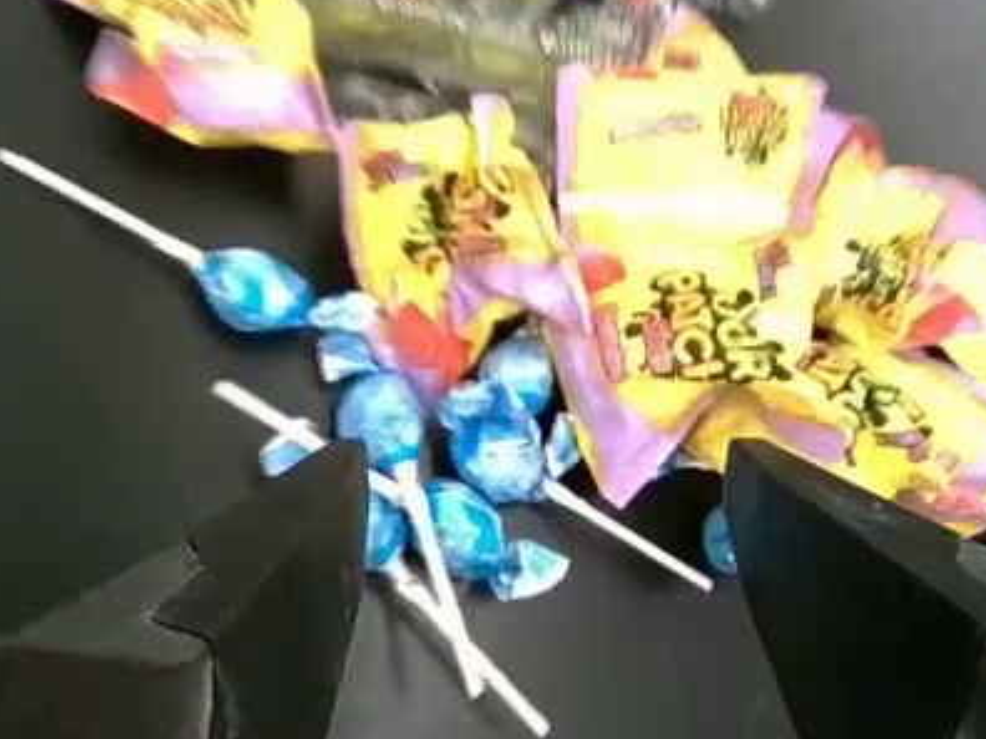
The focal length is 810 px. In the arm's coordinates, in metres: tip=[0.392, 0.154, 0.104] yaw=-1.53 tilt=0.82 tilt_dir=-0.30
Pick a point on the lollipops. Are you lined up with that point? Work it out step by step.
Lollipops: pixel (384, 416)
Where the gripper would land if lowered vertically: (372, 565)
Offset right in the picture ~ -0.003 m
Offset up in the picture ~ 0.031 m
Picture right, in the arm's axes = (cos(yaw), sin(yaw)) = (cos(-1.53), sin(-1.53)) = (0.041, -0.999)
Picture up, in the arm's axes = (-sin(yaw), cos(yaw)) = (0.999, 0.041)
Move = offset right * picture right + offset up * picture up = -0.003 * (0.041, -0.999) + 0.031 * (0.999, 0.041) = (0.031, 0.004) m
Target = tip + move = (0.392, 0.154) + (0.031, 0.004) = (0.423, 0.158) m
Length of the move = sqrt(0.031**2 + 0.004**2) = 0.031 m
Lined up (within 0.02 m)? 0.031 >= 0.02, so no
